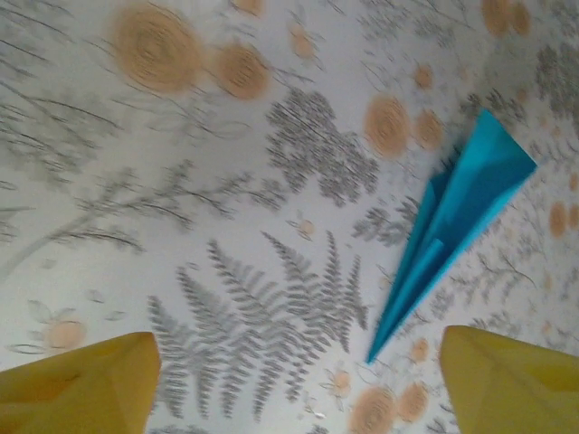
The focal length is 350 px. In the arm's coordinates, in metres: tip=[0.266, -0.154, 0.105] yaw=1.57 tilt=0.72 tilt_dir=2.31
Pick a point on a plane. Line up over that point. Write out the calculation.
Plane: pixel (458, 227)
Going straight down, the gripper lands at: (196, 291)
Offset right in the image ≈ 0.180 m
Offset up in the image ≈ 0.026 m
Image right, in the arm's axes = (cos(yaw), sin(yaw)) = (cos(1.57), sin(1.57)) = (0.001, 1.000)
Image up, in the arm's axes = (-sin(yaw), cos(yaw)) = (-1.000, 0.001)
Move = offset right × image right + offset up × image up = 0.180 × (0.001, 1.000) + 0.026 × (-1.000, 0.001) = (-0.026, 0.180) m
Target = tip + move = (0.266, -0.154) + (-0.026, 0.180) = (0.240, 0.026) m
Distance to move = √((-0.026)² + 0.180²) = 0.182 m
Lined up already (within 0.02 m)? 0.182 ≥ 0.02, so no
